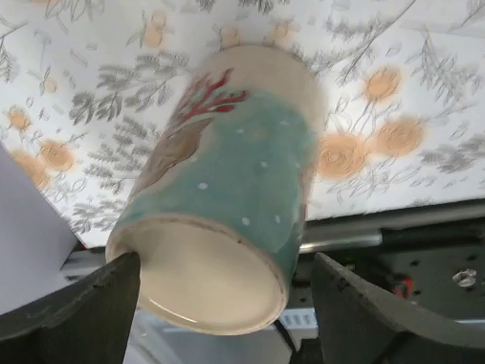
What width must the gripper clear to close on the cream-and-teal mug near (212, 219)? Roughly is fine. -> Around 70mm.
